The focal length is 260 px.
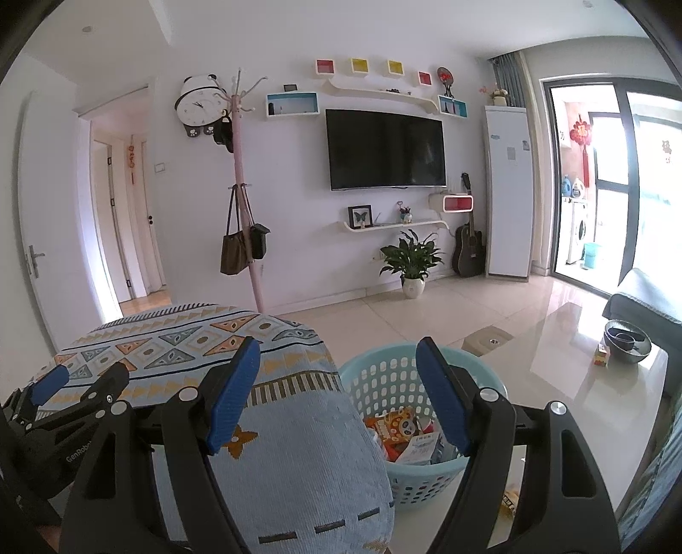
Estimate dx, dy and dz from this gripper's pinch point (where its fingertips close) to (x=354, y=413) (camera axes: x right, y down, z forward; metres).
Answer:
(0.013, 0.099, 0.108)

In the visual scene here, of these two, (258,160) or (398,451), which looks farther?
(258,160)

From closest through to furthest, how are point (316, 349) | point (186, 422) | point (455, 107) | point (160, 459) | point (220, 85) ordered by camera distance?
point (186, 422) < point (160, 459) < point (316, 349) < point (220, 85) < point (455, 107)

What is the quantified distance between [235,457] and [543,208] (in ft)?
9.693

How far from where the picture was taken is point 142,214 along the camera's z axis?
2550mm

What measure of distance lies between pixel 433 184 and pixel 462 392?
2.286 metres

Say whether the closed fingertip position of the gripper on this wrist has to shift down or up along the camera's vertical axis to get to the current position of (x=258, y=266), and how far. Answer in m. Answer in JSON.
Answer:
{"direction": "up", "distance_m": 0.113}

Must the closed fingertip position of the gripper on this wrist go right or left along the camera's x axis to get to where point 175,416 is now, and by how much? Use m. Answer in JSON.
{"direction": "left", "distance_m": 0.052}

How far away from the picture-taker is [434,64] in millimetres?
1758

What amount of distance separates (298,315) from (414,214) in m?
1.275

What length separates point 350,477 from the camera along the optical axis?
164 mm

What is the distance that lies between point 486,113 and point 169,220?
9.176 ft

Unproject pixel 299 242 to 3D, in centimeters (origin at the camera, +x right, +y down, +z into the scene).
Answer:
(-29.6, -25.7, 188.4)

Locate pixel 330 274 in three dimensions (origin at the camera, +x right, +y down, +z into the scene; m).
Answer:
(-0.074, -0.026, 2.030)

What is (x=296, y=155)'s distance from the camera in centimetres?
168.8

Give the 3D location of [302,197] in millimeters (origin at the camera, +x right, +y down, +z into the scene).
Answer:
(-268, -566, 1798)

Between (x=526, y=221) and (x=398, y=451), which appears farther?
(x=526, y=221)

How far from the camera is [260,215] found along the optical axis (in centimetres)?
173.6

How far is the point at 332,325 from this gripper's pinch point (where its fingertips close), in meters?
1.676

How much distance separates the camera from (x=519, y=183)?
1.886 m

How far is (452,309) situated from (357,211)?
1025mm

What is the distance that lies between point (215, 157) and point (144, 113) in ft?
2.460

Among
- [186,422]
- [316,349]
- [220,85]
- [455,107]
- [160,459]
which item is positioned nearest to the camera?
[186,422]

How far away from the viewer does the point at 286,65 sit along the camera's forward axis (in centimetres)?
144.3

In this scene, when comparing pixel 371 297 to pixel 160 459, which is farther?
pixel 371 297

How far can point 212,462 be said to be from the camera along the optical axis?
162 mm

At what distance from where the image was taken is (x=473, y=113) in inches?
79.72
